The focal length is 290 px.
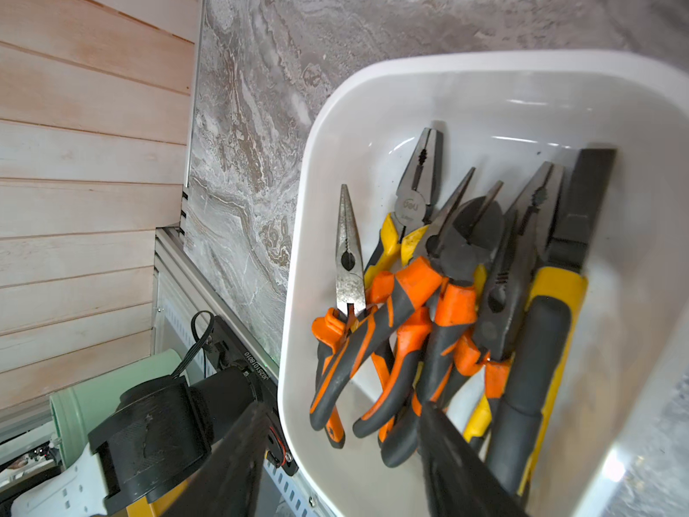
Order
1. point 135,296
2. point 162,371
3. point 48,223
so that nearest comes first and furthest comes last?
point 48,223 < point 162,371 < point 135,296

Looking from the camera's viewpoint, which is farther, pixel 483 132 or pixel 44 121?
pixel 44 121

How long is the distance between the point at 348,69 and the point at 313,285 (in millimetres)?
150

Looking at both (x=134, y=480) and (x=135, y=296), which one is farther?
(x=135, y=296)

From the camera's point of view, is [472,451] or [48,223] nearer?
[472,451]

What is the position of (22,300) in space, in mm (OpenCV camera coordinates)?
(-454, 55, 408)

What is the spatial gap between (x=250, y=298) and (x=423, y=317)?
233 millimetres

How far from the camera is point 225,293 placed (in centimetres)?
37.5

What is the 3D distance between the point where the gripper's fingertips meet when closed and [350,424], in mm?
146

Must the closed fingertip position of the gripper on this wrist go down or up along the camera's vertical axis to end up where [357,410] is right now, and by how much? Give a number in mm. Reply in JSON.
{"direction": "down", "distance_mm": 64}

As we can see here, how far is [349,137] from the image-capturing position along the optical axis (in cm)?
16.2

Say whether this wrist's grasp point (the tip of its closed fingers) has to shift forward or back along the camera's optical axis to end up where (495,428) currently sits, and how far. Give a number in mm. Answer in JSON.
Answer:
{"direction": "forward", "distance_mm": 34}

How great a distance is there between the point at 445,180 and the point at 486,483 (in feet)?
0.486

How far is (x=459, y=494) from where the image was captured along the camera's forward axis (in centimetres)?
6.7

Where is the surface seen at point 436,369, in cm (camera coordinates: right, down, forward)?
(5.0, 5.6, 15.9)

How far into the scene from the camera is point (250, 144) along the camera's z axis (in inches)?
11.77

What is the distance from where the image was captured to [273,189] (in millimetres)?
285

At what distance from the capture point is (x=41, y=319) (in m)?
0.436

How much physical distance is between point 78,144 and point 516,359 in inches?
19.93

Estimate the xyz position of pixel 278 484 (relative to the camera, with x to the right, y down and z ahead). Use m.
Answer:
(-0.080, 0.256, 0.354)

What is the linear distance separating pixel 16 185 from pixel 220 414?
1.165ft

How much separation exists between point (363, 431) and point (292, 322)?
0.257 ft

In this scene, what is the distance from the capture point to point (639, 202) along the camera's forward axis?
12.7 cm

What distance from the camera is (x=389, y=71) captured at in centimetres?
13.4

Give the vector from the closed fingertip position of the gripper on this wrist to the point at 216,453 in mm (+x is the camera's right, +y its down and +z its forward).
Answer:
(-33, -5, -24)

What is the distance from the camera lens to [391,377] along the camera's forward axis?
174 mm

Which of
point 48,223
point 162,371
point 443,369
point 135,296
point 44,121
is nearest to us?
point 443,369
